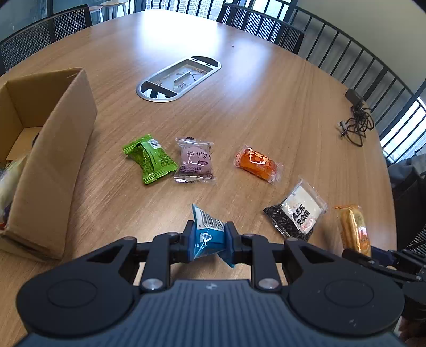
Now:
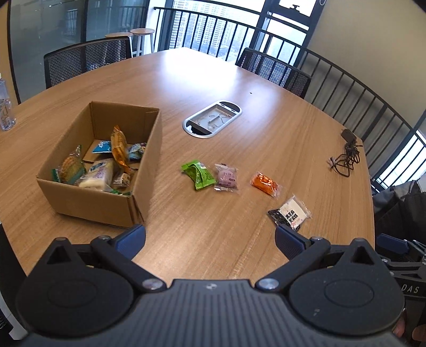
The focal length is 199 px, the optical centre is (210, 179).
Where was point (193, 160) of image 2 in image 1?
[145, 135]
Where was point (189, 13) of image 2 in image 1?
out of view
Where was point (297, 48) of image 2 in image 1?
[286, 5]
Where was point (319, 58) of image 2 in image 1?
[311, 15]
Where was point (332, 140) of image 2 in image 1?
[336, 101]
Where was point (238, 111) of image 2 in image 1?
[216, 65]
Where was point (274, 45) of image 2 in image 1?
[259, 1]
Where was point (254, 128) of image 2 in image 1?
[238, 84]
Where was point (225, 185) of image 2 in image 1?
[193, 173]
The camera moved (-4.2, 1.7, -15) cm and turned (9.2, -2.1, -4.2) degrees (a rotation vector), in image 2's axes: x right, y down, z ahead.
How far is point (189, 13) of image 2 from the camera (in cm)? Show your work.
Same point in image 1: out of view, so can't triangulate
Estimated depth ≈ 160.7 cm
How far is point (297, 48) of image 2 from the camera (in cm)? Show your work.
Same point in image 1: (286, 5)
Lens distortion: too large to triangulate
Estimated depth ≈ 136.2 cm
